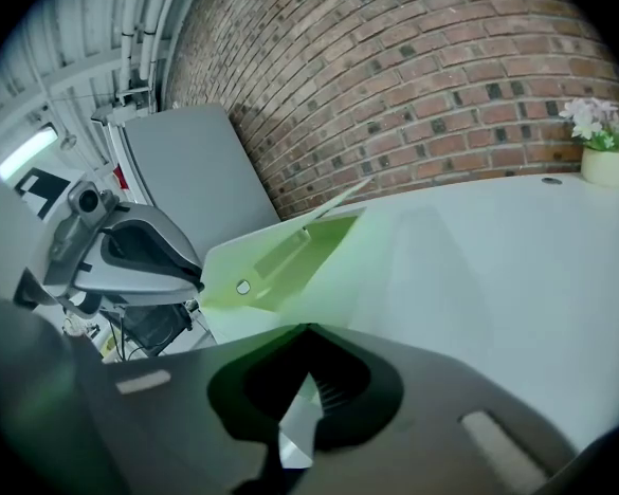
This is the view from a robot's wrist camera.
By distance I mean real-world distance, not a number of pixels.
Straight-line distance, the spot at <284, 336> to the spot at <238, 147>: eighty-eight centimetres.
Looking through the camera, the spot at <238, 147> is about sixty-eight centimetres away.
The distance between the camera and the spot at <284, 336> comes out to nine centimetres.
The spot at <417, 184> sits forty-four centimetres from the camera.
